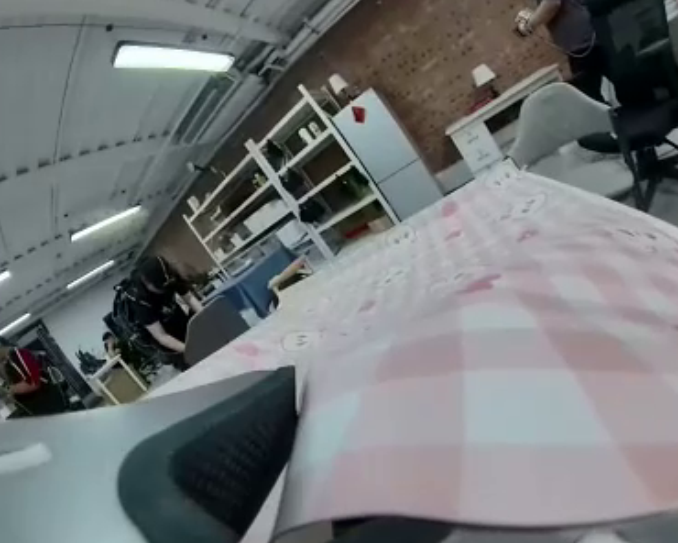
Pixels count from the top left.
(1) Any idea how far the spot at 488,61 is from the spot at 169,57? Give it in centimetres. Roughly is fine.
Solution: Just about 300 centimetres.
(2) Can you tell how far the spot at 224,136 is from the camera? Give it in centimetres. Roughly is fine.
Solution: I'd estimate 365 centimetres.
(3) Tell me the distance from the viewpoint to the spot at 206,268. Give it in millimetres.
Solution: Around 5048 millimetres.
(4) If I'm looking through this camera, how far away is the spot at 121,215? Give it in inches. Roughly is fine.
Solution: Estimated at 132 inches.
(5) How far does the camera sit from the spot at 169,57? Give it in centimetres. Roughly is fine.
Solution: Approximately 145 centimetres.
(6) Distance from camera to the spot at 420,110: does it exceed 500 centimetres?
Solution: no
